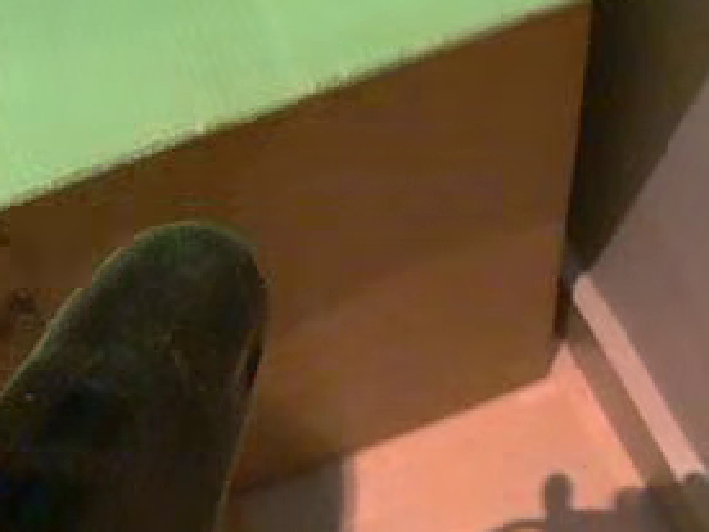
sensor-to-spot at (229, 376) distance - 9 cm
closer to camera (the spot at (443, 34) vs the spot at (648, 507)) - The spot at (443, 34)
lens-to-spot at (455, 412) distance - 81 cm
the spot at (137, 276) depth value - 9 cm
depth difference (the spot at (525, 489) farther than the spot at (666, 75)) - 30 cm
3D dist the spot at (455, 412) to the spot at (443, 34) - 53 cm
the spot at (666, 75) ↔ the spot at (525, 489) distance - 40 cm
